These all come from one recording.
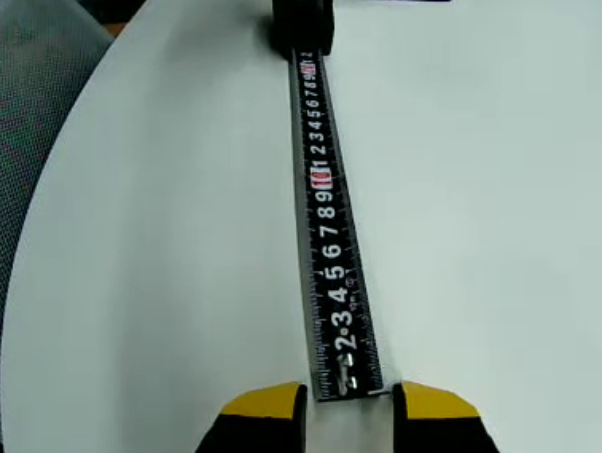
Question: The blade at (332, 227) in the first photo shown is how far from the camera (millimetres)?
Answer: 154 millimetres.

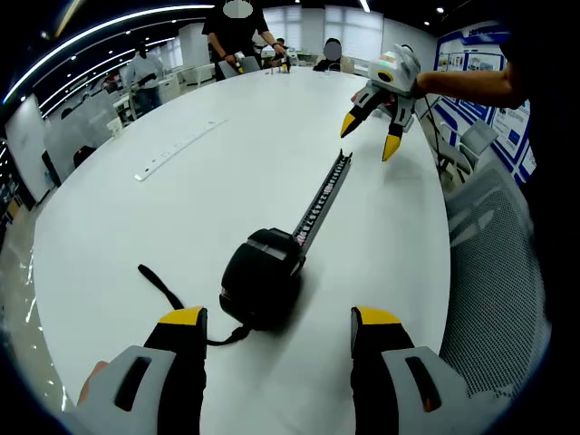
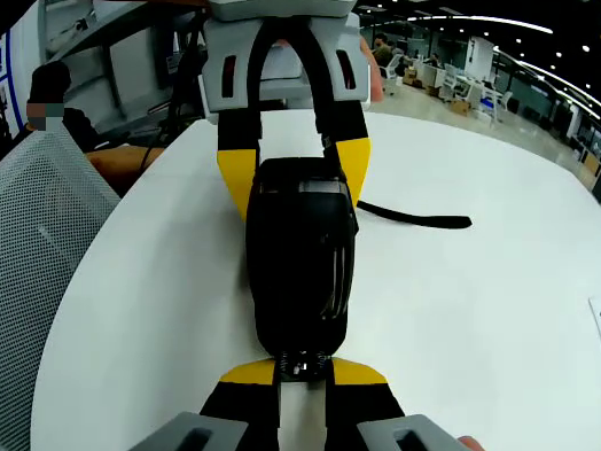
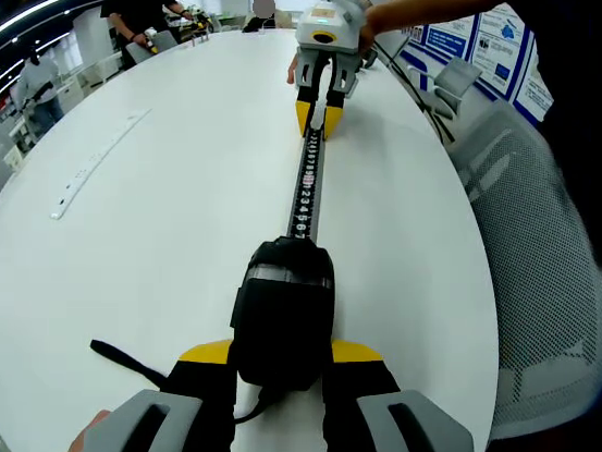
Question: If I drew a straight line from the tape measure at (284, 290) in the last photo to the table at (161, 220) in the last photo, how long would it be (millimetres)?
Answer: 190 millimetres.

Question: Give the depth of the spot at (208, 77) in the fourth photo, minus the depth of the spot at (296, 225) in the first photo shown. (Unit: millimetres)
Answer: 312 millimetres.

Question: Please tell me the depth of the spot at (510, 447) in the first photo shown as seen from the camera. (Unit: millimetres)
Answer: 104 millimetres.

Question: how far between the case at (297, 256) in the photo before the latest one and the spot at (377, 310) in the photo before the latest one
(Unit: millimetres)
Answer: 88 millimetres.

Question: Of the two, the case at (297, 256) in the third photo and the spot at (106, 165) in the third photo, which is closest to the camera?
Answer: The case at (297, 256) in the third photo.

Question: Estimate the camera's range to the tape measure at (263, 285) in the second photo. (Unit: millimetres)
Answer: 124 millimetres.

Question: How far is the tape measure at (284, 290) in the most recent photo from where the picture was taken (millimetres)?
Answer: 91 millimetres.

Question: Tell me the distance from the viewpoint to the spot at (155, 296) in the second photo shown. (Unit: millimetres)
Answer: 188 millimetres.

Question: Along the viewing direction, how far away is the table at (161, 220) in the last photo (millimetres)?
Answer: 214 millimetres.

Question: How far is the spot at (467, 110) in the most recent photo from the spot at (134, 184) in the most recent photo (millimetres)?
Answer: 2103 millimetres.

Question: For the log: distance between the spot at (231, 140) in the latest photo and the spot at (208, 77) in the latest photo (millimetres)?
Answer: 353 millimetres.

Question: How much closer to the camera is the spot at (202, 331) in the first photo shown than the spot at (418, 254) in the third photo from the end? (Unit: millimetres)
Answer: 80 millimetres.

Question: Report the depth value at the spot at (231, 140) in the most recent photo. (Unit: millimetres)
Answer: 300 millimetres.

